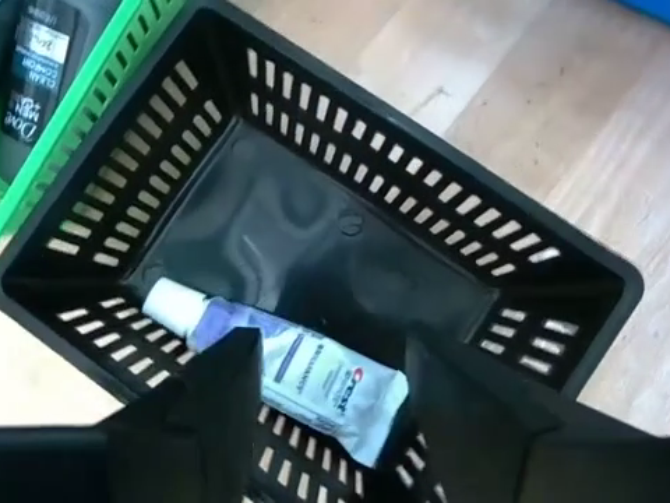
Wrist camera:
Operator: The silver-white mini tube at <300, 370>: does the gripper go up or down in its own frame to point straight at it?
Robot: down
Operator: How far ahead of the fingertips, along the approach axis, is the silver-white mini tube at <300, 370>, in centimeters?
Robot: 4.2 cm
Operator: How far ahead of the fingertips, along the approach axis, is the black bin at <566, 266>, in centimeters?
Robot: 3.0 cm
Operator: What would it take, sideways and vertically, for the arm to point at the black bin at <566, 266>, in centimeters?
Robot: 7.3 cm right, 0.7 cm up
